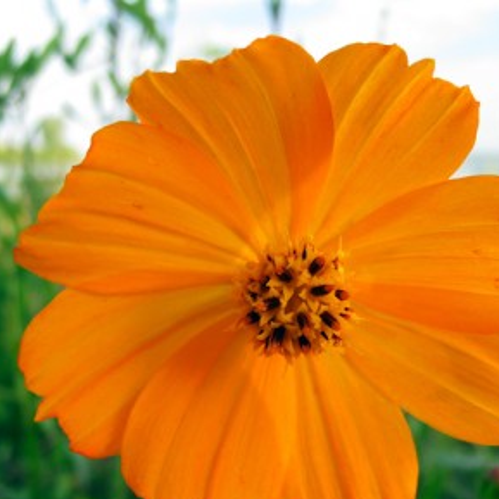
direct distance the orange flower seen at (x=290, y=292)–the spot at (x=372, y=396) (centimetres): 1.5
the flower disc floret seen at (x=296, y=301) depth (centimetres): 14.3
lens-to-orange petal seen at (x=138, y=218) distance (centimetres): 13.2
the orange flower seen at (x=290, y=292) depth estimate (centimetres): 14.2
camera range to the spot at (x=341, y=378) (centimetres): 14.4
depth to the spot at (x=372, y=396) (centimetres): 14.3
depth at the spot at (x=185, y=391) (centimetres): 13.7
